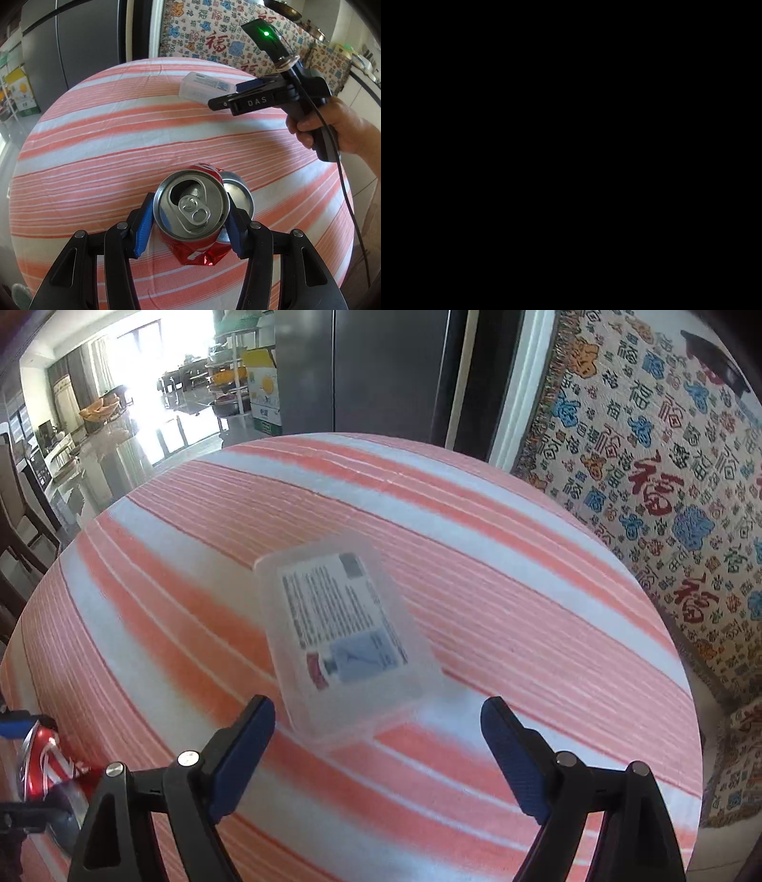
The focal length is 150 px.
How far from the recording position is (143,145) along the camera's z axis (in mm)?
165

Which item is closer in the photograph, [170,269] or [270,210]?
[170,269]

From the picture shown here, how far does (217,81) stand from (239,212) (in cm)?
20.4

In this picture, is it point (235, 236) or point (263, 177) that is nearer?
point (235, 236)

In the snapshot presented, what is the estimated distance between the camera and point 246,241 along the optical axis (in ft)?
0.208

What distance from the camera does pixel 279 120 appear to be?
26.3cm

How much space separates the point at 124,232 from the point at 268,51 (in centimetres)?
21.0

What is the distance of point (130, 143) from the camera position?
16.5 centimetres

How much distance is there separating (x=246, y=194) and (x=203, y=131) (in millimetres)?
107

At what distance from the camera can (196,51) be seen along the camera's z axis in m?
0.683

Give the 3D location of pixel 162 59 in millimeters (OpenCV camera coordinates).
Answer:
(-79, -271, 357)

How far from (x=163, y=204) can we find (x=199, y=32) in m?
0.833

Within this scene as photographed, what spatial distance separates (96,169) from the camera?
5.38 inches

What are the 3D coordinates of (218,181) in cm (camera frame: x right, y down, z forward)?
(1.9, 1.8, 9.7)

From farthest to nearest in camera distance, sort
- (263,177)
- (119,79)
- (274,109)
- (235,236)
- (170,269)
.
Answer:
(274,109) → (119,79) → (263,177) → (170,269) → (235,236)

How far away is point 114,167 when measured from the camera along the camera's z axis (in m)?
0.142

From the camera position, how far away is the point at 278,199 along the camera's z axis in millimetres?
152

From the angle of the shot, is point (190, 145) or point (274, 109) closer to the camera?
point (190, 145)

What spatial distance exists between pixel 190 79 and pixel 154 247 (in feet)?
0.738

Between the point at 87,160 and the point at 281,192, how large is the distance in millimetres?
235

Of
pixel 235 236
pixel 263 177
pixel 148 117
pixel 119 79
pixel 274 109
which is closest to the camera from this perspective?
pixel 235 236

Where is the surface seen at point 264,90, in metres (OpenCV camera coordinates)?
(0.086, -0.074, 0.148)

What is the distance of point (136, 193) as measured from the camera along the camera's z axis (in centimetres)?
13.1
